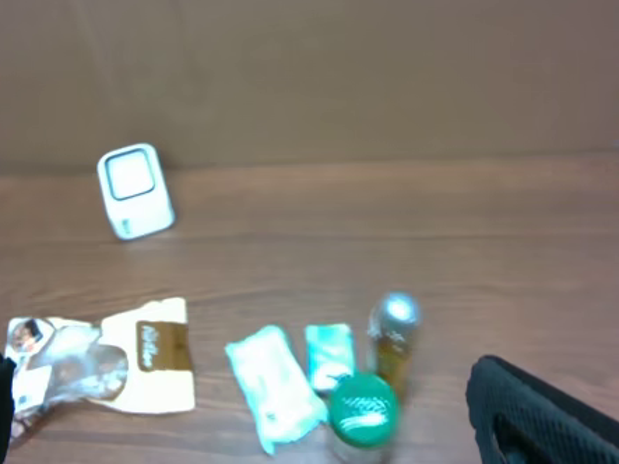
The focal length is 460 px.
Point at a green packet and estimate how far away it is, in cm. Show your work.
Location: (329, 337)
Edge pixels: (309, 359), (354, 356)
Span in pixels = √((354 - 309)² + (359 - 356)²) = 45 px
Physical span ≈ 5.0 cm
Distance from the camera = focal length × physical span / span in pixels = 460 × 5.0 / 45 = 51.1 cm
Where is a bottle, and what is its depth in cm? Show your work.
Location: (393, 324)
Edge pixels: (372, 341), (412, 349)
Span in pixels = √((412 - 372)² + (349 - 341)²) = 41 px
Physical span ≈ 3.6 cm
Distance from the camera = focal length × physical span / span in pixels = 460 × 3.6 / 41 = 40.4 cm
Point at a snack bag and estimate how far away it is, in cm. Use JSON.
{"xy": [113, 361], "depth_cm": 53.0}
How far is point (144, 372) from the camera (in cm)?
52.1
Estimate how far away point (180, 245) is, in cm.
69.3
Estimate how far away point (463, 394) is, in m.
0.493
